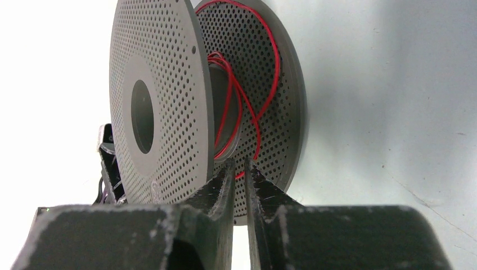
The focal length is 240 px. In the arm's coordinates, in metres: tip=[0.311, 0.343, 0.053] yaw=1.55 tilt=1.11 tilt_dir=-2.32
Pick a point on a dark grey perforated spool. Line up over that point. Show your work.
Dark grey perforated spool: pixel (234, 34)
Going straight down, the gripper lands at: (239, 163)
Gap right in the image ≈ -0.054 m
Gap up in the image ≈ 0.084 m
Image right, in the arm's axes = (cos(yaw), sin(yaw)) = (cos(1.55), sin(1.55)) = (0.021, 1.000)
Image up, in the arm's axes = (-sin(yaw), cos(yaw)) = (-1.000, 0.021)
Move = gap right × image right + gap up × image up = -0.054 × (0.021, 1.000) + 0.084 × (-1.000, 0.021) = (-0.085, -0.052) m
New position = tip + move = (0.311, 0.343) + (-0.085, -0.052) = (0.226, 0.291) m
Distance to move = √((-0.085)² + (-0.052)²) = 0.100 m
Lined up before the move (within 0.02 m)? 0.100 ≥ 0.02, so no
